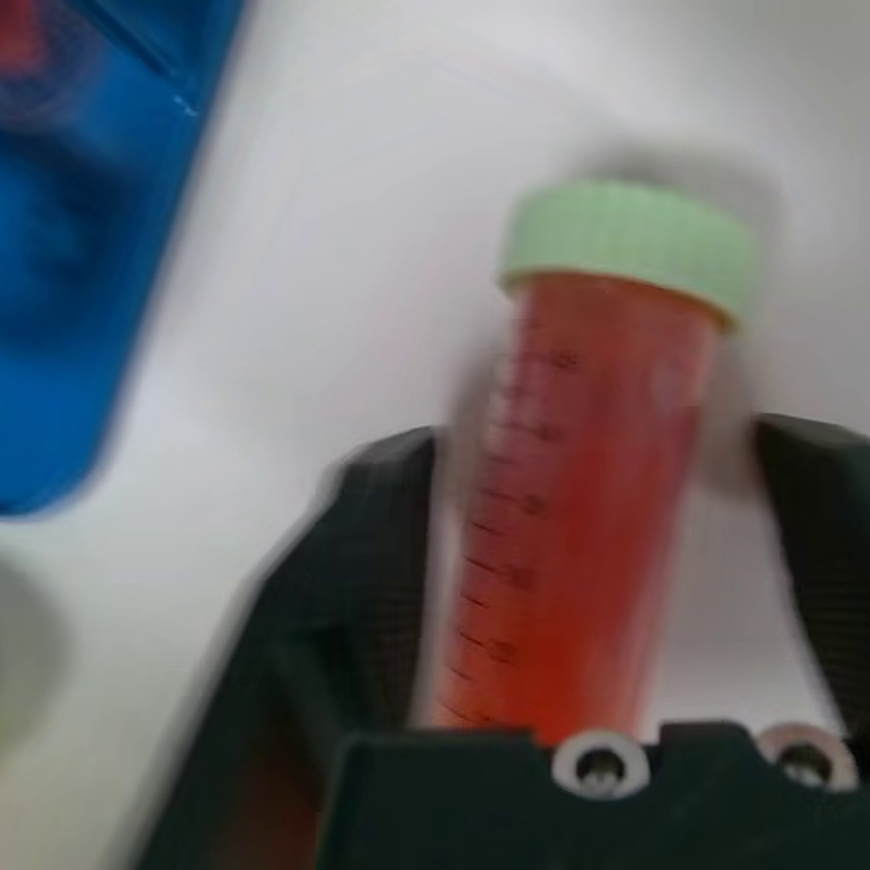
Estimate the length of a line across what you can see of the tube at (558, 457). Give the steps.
Physical size ≈ 2.8 cm
Opposite edges: (477, 443), (688, 481)
Apparent size = √((688 − 477)² + (481 − 443)²) = 214 px
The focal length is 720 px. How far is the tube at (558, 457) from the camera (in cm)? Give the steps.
Distance = focal length × physical size ÷ apparent size = 720 × 2.8 ÷ 214 = 9.4 cm
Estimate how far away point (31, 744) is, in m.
0.127
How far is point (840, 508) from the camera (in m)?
0.083
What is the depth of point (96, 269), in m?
0.119
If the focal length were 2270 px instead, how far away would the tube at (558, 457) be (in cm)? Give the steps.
Distance = focal length × physical size ÷ apparent size = 2270 × 2.8 ÷ 214 = 29.7 cm
